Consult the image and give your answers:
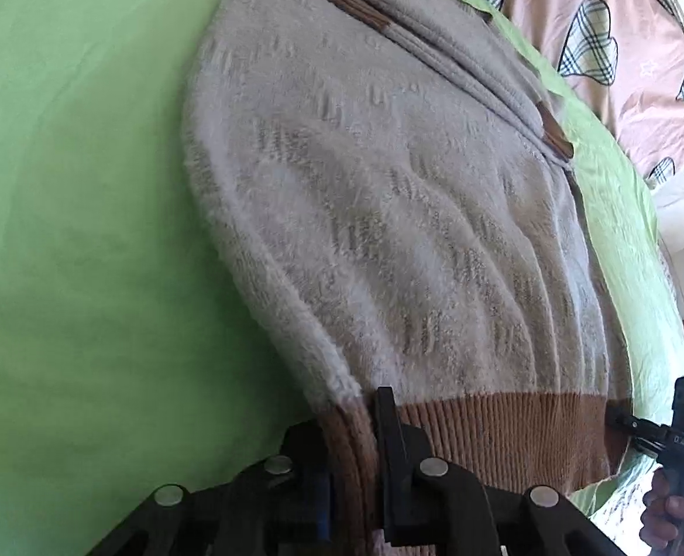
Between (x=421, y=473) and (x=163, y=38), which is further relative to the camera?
(x=163, y=38)

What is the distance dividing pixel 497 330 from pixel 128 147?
176mm

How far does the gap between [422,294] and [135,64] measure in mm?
155

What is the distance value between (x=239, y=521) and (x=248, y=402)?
2.02 inches

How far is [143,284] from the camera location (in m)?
0.10

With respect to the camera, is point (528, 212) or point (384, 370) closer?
point (384, 370)

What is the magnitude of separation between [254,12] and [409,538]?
0.766 ft

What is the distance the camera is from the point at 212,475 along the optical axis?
3.63 inches

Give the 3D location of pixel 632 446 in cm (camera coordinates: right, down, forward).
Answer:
(27.2, 15.2, 23.1)

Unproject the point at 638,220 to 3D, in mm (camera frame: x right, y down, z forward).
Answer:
(718, -157, 662)

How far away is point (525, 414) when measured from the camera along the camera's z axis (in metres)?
0.16

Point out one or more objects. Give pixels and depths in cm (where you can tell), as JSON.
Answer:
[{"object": "lime-green sheet", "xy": [41, 203]}, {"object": "brown ribbed hem", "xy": [502, 435], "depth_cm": 14.7}]

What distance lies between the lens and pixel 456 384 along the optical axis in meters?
0.14

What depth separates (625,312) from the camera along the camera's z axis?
1.237ft

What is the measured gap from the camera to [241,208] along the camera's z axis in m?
0.11

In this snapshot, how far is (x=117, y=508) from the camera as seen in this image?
72mm

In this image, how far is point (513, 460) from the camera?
5.69 inches
